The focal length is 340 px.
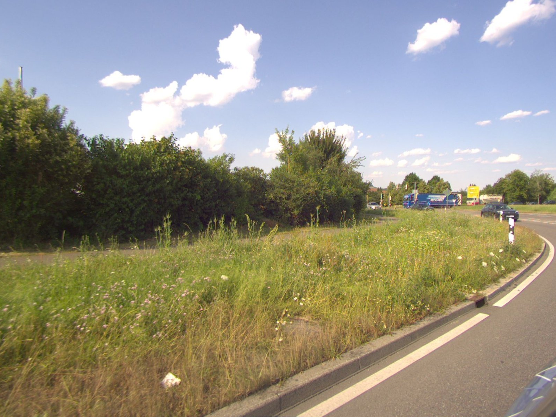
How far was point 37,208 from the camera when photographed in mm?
8647

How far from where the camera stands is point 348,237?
31.5 feet

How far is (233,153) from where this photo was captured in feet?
50.1

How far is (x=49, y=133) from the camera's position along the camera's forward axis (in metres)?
8.48

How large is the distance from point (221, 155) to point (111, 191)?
20.5 feet

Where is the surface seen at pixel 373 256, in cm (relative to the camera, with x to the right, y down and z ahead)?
(189, 93, 690)

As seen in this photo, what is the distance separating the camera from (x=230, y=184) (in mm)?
14451

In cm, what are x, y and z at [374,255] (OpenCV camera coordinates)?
(196, 92, 710)

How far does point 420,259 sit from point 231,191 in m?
8.23

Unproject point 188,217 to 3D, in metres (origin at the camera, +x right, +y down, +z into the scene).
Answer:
(-3.38, 0.33, 12.95)

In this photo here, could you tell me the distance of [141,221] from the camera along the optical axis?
10.8 metres

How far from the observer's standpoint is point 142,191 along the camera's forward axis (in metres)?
10.6

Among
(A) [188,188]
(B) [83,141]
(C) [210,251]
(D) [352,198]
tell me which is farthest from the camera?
(D) [352,198]

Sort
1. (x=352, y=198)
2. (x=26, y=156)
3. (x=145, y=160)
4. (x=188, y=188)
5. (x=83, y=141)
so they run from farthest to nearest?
(x=352, y=198) → (x=188, y=188) → (x=145, y=160) → (x=83, y=141) → (x=26, y=156)

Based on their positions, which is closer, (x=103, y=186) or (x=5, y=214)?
(x=5, y=214)

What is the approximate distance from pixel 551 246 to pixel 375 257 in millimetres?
9979

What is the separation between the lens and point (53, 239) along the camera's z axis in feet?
31.5

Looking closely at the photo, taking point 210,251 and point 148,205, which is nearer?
point 210,251

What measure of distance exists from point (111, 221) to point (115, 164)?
1.63 meters

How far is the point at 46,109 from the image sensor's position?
29.1ft

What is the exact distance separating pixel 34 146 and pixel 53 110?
1935 mm

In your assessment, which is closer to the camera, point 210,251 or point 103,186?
point 210,251

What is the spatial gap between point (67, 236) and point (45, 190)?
1770mm
